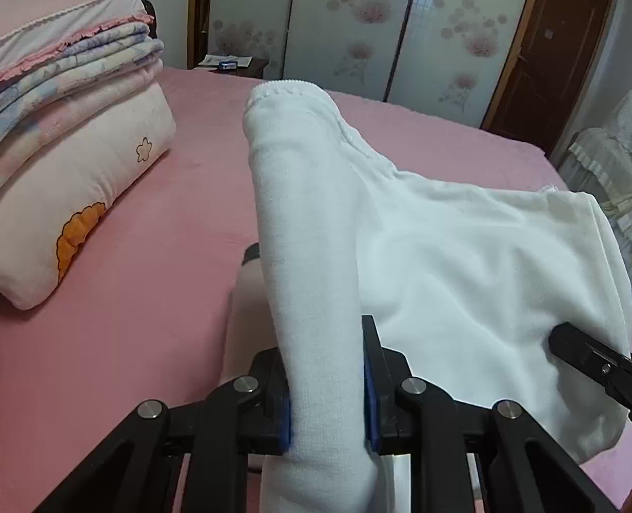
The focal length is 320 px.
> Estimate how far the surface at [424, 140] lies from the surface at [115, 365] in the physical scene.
138.6 cm
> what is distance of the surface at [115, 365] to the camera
49.3 cm
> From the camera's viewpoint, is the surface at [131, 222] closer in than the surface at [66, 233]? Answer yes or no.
No
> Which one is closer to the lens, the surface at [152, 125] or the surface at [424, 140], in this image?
The surface at [152, 125]
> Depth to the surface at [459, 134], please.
144.0 cm
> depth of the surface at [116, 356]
50.6 cm
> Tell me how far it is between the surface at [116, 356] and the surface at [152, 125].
59.5 cm
